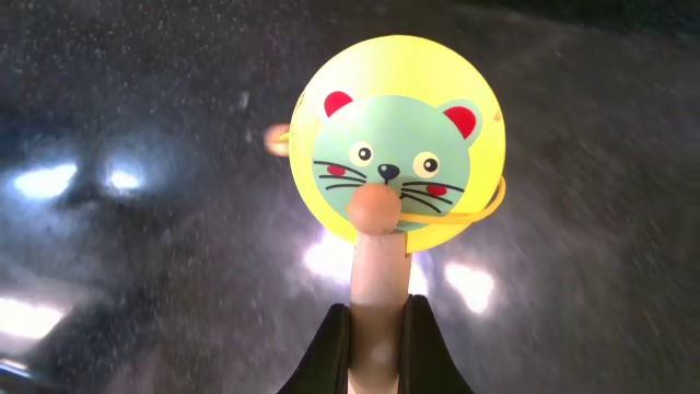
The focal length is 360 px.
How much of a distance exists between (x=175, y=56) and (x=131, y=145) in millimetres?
70

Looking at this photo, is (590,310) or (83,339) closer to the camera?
(590,310)

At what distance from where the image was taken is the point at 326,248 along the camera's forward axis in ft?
0.802

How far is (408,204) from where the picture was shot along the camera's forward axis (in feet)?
0.270

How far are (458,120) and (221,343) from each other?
0.829ft

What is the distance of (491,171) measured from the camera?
0.263 ft

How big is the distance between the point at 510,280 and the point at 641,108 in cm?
12.8

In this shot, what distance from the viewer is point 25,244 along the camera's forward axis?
0.900 feet

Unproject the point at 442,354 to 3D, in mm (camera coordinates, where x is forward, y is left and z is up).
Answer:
(70, -18, -30)

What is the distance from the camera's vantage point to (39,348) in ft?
0.928

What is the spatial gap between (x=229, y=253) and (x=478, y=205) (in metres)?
0.210

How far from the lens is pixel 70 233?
26.9cm

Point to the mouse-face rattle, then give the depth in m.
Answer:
(399, 153), 0.080 m

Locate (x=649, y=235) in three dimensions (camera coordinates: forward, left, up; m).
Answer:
(0.219, -0.186, -0.022)

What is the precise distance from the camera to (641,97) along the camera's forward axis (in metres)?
0.209

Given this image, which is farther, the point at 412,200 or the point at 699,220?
the point at 699,220

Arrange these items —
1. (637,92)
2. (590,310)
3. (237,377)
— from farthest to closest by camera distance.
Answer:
(237,377)
(590,310)
(637,92)

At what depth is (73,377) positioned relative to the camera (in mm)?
282
